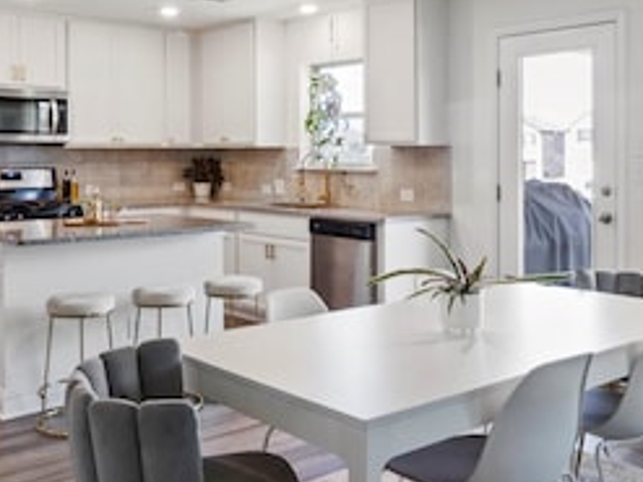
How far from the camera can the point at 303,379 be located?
2026 mm

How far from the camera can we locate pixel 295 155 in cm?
699

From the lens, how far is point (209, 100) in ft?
23.7

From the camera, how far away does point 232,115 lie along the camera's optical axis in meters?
6.98

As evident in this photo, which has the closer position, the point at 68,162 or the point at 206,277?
the point at 206,277

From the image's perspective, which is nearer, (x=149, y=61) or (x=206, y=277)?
(x=206, y=277)

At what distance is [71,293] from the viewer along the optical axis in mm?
4237

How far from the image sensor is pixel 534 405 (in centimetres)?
198

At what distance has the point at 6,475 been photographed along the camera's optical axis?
11.0 feet

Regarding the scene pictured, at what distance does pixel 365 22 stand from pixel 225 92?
1758 mm

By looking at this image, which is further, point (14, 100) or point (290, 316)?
point (14, 100)

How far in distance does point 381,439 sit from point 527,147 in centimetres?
375

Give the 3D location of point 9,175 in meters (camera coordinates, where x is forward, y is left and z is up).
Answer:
(6.34, 2.47, 0.52)

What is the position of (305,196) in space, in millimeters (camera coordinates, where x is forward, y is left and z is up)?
(6817, 142, 375)

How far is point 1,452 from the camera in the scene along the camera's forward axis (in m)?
3.60

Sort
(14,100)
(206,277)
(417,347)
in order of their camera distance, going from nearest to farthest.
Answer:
1. (417,347)
2. (206,277)
3. (14,100)

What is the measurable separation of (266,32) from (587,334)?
187 inches

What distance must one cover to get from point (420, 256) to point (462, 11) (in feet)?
5.55

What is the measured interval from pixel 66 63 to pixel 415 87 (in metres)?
2.91

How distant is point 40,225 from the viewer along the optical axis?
4473 millimetres

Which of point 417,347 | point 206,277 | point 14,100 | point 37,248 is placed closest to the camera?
point 417,347

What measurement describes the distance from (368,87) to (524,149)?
3.92 feet

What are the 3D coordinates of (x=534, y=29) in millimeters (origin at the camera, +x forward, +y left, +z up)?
(5043, -1297, 1296)
